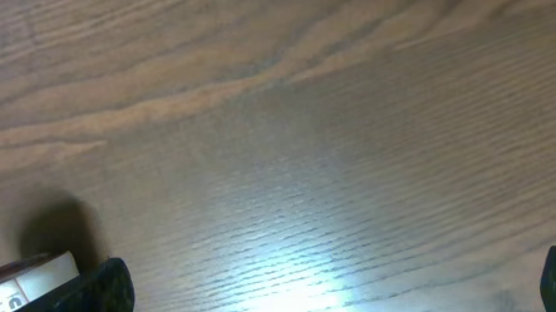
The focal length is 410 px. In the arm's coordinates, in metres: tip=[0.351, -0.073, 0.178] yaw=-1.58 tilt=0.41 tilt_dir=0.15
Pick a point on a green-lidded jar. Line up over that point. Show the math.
Green-lidded jar: pixel (5, 291)
Spot straight below the gripper: (347, 186)
Offset right in the picture ~ -0.198 m
Offset up in the picture ~ -0.058 m
Picture right, in the arm's axes = (cos(yaw), sin(yaw)) = (cos(-1.58), sin(-1.58)) = (-0.009, -1.000)
Picture up, in the arm's axes = (-sin(yaw), cos(yaw)) = (1.000, -0.009)
Move = offset right * picture right + offset up * picture up = -0.198 * (-0.009, -1.000) + (-0.058) * (1.000, -0.009) = (-0.056, 0.199) m
Goal = tip + move = (0.351, -0.073) + (-0.056, 0.199) = (0.295, 0.126) m
Length of the move = sqrt((-0.056)**2 + 0.199**2) = 0.207 m
Lined up before moving (within 0.02 m)? 0.207 >= 0.02, so no
